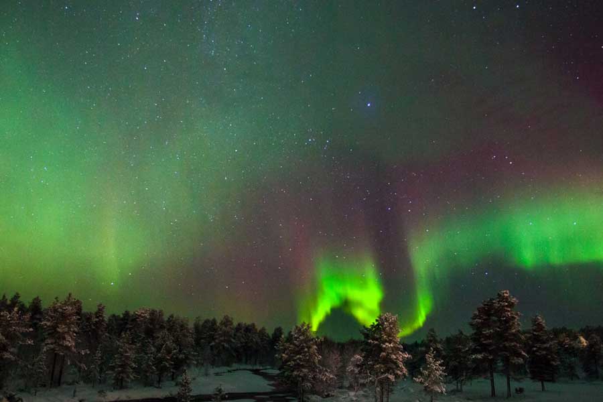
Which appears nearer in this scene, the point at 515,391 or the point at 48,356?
the point at 515,391

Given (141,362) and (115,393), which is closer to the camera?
(115,393)

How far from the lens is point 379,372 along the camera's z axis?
44156 mm

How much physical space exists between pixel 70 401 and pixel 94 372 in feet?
54.7

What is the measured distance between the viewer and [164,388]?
77.6 metres

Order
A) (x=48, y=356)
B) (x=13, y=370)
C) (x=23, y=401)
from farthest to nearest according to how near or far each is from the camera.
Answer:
(x=48, y=356) > (x=13, y=370) > (x=23, y=401)

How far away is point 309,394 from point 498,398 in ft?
97.6

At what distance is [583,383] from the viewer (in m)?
72.8

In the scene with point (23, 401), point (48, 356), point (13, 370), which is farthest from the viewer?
point (48, 356)

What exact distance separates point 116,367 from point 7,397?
2797 centimetres

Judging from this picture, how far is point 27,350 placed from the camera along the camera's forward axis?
70.4 meters

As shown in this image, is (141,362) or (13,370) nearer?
(13,370)

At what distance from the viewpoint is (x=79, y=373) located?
7625 cm

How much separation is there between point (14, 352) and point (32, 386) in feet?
23.3

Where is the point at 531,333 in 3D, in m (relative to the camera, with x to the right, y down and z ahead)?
(38.70, 22.36, 66.81)

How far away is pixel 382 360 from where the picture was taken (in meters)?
44.3

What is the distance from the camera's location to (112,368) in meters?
76.8

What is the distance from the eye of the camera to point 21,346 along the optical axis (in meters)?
70.4

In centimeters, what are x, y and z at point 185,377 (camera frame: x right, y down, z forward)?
(-1218, 1860, 4188)

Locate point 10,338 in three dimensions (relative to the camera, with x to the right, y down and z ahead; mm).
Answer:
(-42263, 19891, 57688)

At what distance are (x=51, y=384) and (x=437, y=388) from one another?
59486mm

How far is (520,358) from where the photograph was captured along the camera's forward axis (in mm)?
54188

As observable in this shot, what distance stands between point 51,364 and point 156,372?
60.3ft
